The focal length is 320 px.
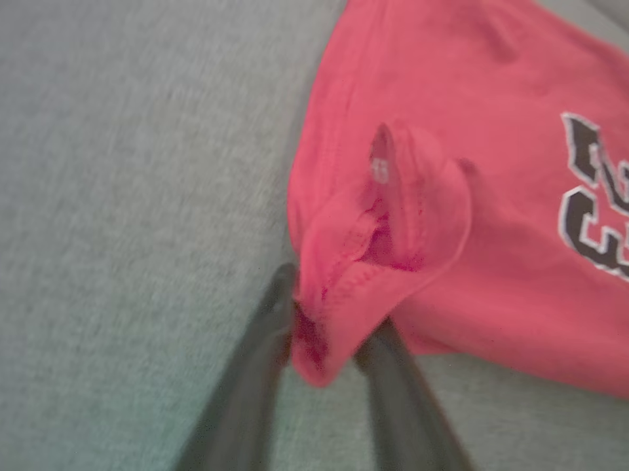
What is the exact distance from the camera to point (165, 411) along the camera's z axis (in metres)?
0.101

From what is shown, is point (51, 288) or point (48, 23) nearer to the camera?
point (51, 288)

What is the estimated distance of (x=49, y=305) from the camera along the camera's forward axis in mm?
99

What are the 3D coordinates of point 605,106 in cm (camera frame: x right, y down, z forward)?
(19.9, -8.9, 21.0)

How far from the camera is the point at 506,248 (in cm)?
13.3

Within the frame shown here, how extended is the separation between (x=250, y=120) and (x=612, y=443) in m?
0.245

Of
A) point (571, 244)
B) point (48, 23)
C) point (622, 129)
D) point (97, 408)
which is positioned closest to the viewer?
point (97, 408)

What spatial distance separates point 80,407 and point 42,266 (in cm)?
4.6

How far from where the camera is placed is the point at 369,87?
14.7 cm

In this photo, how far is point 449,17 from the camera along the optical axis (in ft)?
0.587

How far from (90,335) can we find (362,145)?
0.121 meters

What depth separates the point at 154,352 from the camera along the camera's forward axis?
10.4 centimetres

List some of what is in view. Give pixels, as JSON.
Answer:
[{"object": "red cloth", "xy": [373, 222]}]

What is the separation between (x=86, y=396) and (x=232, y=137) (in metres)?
0.103

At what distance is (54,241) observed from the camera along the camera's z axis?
10.4 cm

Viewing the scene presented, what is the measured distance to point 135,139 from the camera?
0.119m

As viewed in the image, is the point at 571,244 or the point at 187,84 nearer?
the point at 187,84

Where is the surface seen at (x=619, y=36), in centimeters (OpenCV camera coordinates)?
(30.5, -20.1, 30.3)
